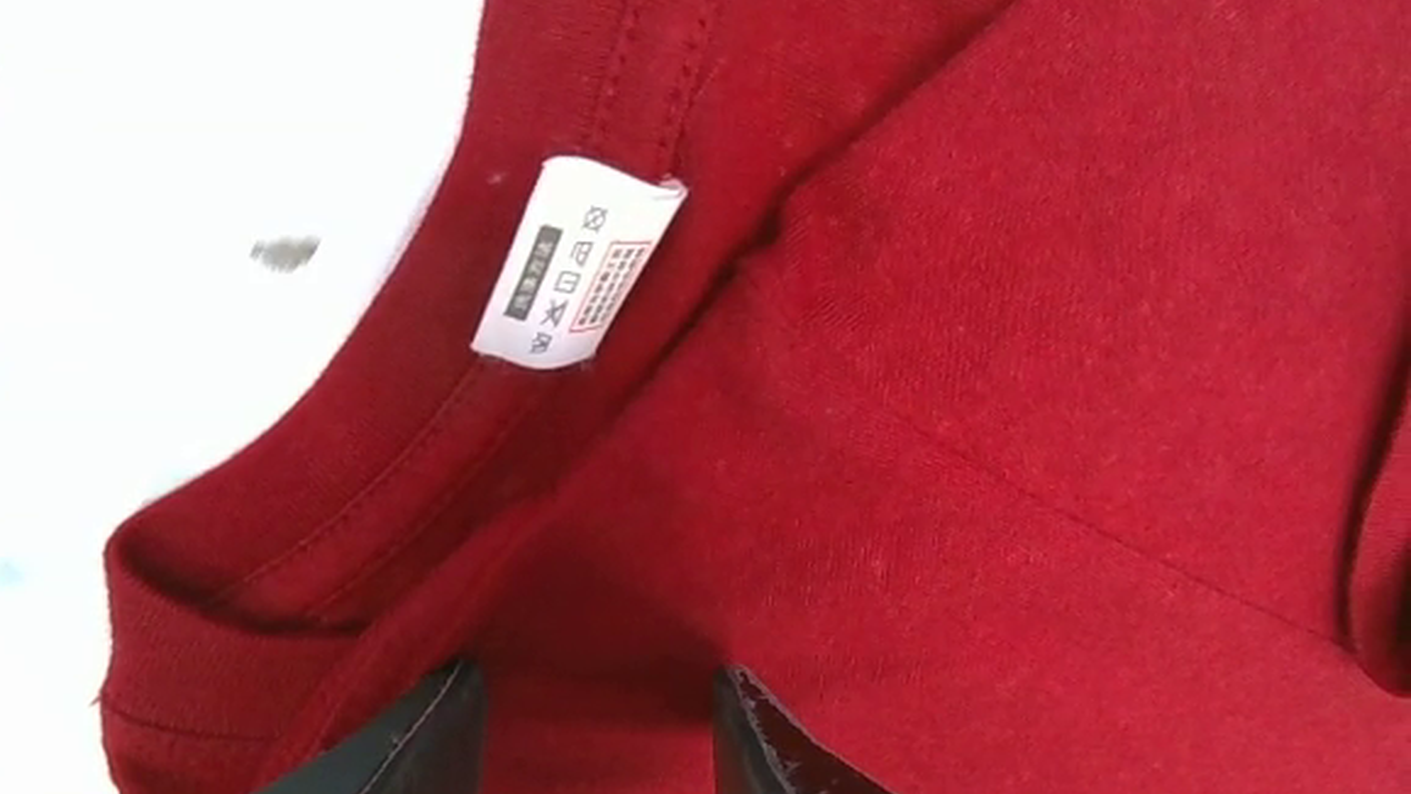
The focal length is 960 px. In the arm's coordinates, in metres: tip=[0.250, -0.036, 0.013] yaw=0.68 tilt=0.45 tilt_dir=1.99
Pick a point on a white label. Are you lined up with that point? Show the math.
White label: pixel (594, 223)
Where the gripper would land: (591, 671)
Error right in the image ≈ 0.001 m
Error up in the image ≈ 0.068 m
Image right, in the arm's axes = (cos(yaw), sin(yaw)) = (cos(0.68), sin(0.68)) = (0.778, 0.629)
Image up, in the arm's axes = (-sin(yaw), cos(yaw)) = (-0.629, 0.778)
Move = error right · image right + error up · image up = 0.001 · (0.778, 0.629) + 0.068 · (-0.629, 0.778) = (-0.042, 0.054) m
New position = tip + move = (0.250, -0.036) + (-0.042, 0.054) = (0.208, 0.018) m
Length of the move = √((-0.042)² + 0.054²) = 0.068 m
Lined up (within 0.02 m)? 0.068 ≥ 0.02, so no
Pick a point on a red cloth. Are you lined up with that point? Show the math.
Red cloth: pixel (985, 414)
Where the gripper would land: (591, 671)
Error right in the image ≈ 0.059 m
Error up in the image ≈ 0.041 m
Image right, in the arm's axes = (cos(yaw), sin(yaw)) = (cos(0.68), sin(0.68)) = (0.778, 0.629)
Image up, in the arm's axes = (-sin(yaw), cos(yaw)) = (-0.629, 0.778)
Move = error right · image right + error up · image up = 0.059 · (0.778, 0.629) + 0.041 · (-0.629, 0.778) = (0.020, 0.069) m
New position = tip + move = (0.250, -0.036) + (0.020, 0.069) = (0.270, 0.033) m
Length of the move = √(0.020² + 0.069²) = 0.072 m
Lined up (within 0.02 m)? 0.072 ≥ 0.02, so no
